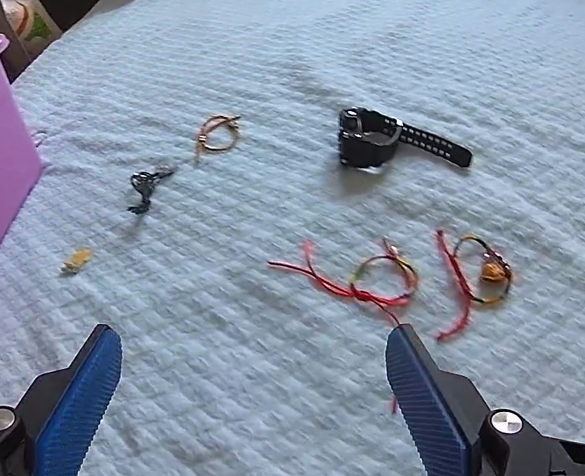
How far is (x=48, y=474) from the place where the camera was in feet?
0.209

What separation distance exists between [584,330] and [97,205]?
1.552 feet

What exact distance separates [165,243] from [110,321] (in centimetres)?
8.9

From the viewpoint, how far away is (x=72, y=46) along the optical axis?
740mm

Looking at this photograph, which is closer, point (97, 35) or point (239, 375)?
point (239, 375)

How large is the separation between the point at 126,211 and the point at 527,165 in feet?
1.346

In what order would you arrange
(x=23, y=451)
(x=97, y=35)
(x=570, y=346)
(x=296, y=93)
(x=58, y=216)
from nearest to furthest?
1. (x=23, y=451)
2. (x=570, y=346)
3. (x=58, y=216)
4. (x=296, y=93)
5. (x=97, y=35)

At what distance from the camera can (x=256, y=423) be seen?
26.8cm

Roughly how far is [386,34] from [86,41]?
59.0 centimetres

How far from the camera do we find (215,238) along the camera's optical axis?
379 millimetres

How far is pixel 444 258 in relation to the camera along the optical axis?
33.5 cm

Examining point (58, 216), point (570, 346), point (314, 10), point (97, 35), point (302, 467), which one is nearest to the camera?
point (302, 467)

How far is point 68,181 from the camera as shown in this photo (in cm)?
46.3

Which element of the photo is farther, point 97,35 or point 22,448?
point 97,35

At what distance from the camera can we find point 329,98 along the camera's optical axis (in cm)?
49.0

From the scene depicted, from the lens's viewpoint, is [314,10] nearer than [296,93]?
No

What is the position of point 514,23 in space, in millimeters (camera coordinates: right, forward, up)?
(387, 602, 359)

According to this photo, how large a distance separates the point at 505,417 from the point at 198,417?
9.50 inches

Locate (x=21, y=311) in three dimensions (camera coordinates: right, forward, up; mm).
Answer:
(-254, 347, -71)

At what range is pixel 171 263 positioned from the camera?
36.6 centimetres

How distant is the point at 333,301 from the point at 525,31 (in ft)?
1.929

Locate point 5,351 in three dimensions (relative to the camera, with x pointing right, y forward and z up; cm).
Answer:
(-25.7, 31.9, -10.5)

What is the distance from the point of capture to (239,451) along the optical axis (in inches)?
10.10
